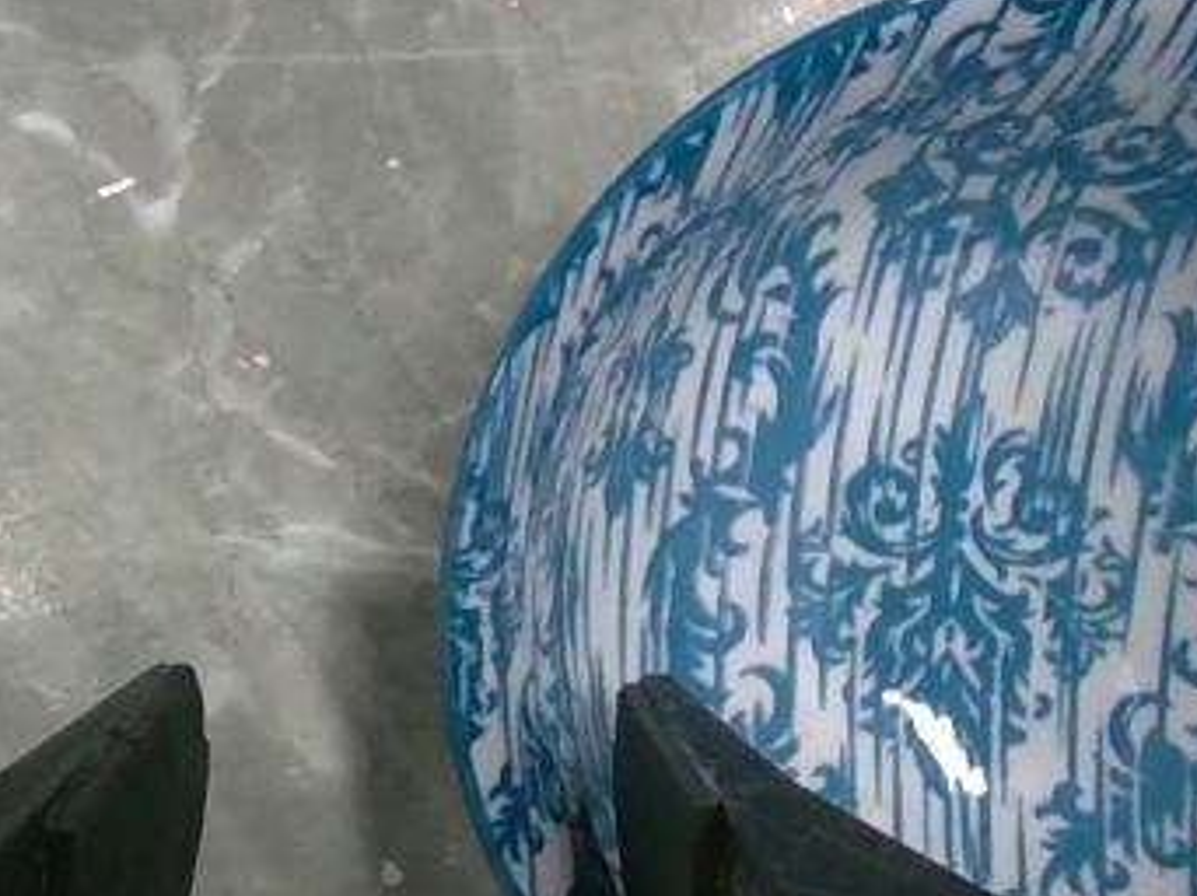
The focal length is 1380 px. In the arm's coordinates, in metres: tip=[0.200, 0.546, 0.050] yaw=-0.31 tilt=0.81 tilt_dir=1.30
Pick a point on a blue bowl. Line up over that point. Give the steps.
Blue bowl: at (1037, 400)
Where the gripper would land: (431, 684)
Offset right in the image ≈ 0.073 m
Offset up in the image ≈ 0.032 m
Image right, in the arm's axes = (cos(yaw), sin(yaw)) = (cos(-0.31), sin(-0.31)) = (0.952, -0.305)
Image up, in the arm's axes = (-sin(yaw), cos(yaw)) = (0.305, 0.952)
Move = offset right * image right + offset up * image up = 0.073 * (0.952, -0.305) + 0.032 * (0.305, 0.952) = (0.079, 0.008) m
Target = tip + move = (0.200, 0.546) + (0.079, 0.008) = (0.279, 0.554) m
Length of the move = sqrt(0.079^2 + 0.008^2) = 0.079 m
Lined up to begin with (within 0.02 m)? 0.079 >= 0.02, so no
